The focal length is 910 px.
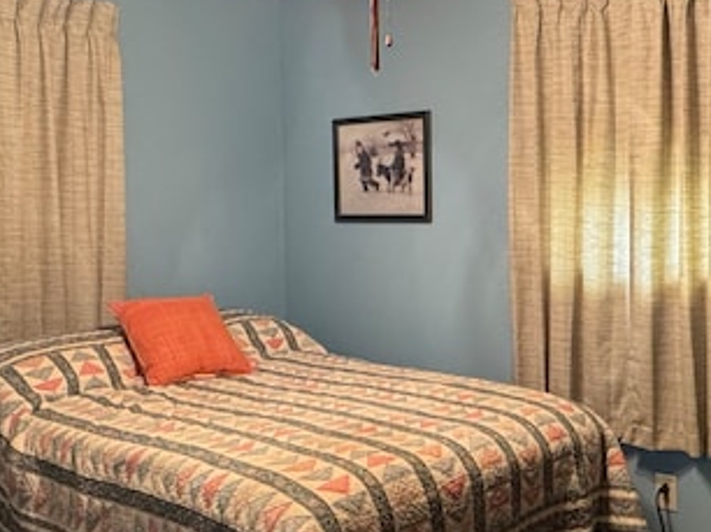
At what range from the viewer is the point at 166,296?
4094mm

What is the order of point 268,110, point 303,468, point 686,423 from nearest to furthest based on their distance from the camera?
1. point 303,468
2. point 686,423
3. point 268,110

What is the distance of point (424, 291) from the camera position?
3938mm

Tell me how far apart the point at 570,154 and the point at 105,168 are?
186cm

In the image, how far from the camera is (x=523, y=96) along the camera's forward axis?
3.37 m

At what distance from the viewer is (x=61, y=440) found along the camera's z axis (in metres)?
2.73

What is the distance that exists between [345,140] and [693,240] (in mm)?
1765

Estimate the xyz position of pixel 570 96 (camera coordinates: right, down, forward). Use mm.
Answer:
(781, -615, 3245)

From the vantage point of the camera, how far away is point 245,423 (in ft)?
8.88

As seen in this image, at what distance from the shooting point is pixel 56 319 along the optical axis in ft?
12.0

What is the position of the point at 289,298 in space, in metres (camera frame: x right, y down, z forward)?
(-0.32, 0.16, 4.55)

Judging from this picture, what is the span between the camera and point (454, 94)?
3733 mm

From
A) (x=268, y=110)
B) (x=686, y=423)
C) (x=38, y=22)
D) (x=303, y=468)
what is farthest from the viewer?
(x=268, y=110)

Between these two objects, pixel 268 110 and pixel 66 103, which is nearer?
pixel 66 103

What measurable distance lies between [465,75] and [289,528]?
2.24m

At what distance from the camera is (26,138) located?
3.54 m

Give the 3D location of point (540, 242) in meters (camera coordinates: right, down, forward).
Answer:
(0.69, -0.09, 3.36)

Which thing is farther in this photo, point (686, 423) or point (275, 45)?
point (275, 45)

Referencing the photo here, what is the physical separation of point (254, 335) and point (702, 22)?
209 cm

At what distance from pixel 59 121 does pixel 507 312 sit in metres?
1.92

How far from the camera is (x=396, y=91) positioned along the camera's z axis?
3961 mm

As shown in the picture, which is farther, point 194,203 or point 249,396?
point 194,203

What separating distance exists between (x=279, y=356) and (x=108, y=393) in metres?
0.80
